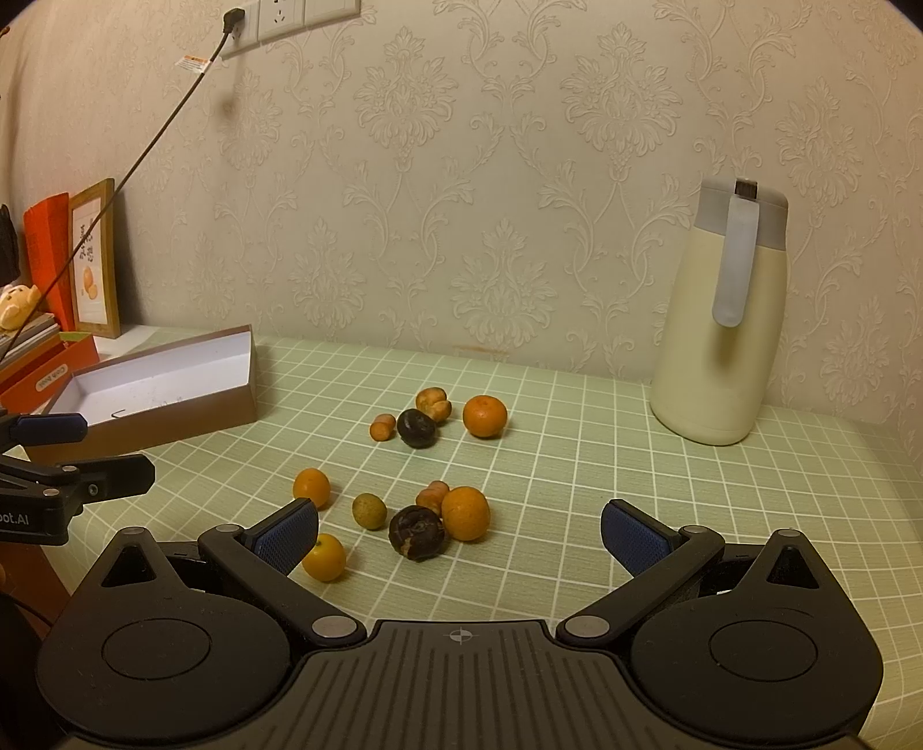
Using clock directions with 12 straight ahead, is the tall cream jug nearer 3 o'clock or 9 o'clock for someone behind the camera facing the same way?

3 o'clock

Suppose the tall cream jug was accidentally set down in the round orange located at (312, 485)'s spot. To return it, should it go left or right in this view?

Right

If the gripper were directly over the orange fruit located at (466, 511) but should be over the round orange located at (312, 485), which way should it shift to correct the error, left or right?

Left

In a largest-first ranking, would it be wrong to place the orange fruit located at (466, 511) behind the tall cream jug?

No

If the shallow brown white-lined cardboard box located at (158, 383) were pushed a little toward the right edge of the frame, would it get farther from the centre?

No

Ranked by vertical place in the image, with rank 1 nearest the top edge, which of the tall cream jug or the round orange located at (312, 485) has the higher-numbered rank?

The round orange

